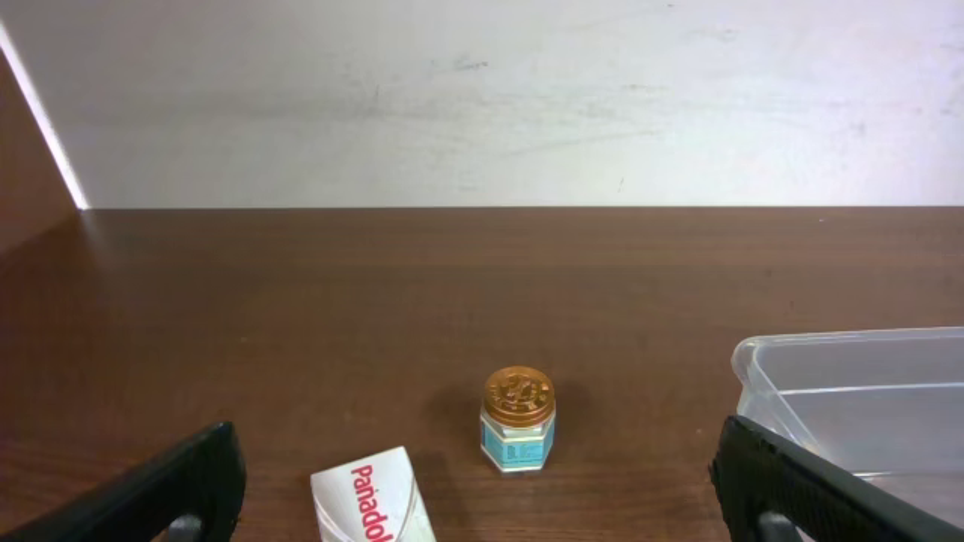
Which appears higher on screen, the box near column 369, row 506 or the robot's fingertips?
In the picture, the robot's fingertips appear higher than the box near column 369, row 506.

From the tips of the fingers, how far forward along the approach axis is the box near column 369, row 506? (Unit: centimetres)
Still 8.9 cm.

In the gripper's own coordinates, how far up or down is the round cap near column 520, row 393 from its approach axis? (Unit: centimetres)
Shift 10.6 cm down.

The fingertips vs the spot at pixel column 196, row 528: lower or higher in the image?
In the image, the fingertips appear higher than the spot at pixel column 196, row 528.

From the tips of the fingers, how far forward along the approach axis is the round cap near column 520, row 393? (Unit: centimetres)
Still 14.1 cm.

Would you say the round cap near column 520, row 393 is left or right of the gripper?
My answer: right.

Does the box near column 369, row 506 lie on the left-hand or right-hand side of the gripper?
Confirmed: left.

